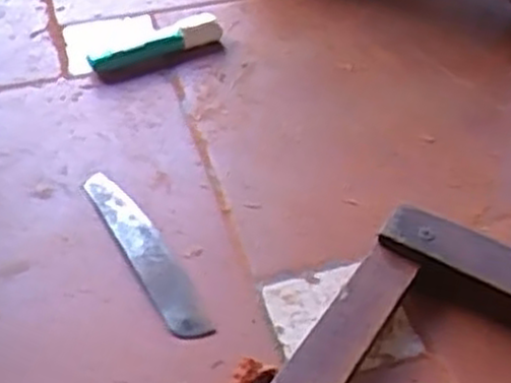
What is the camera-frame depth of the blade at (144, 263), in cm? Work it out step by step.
Edge pixels: (99, 172), (199, 338)
Actual size across the view: about 11.2 cm
Apparent size = sqrt((199 - 99)^2 + (338 - 172)^2) = 194 px
Focal length: about 800 px
Distance = focal length * actual size / apparent size = 800 * 11.2 / 194 = 46.2 cm
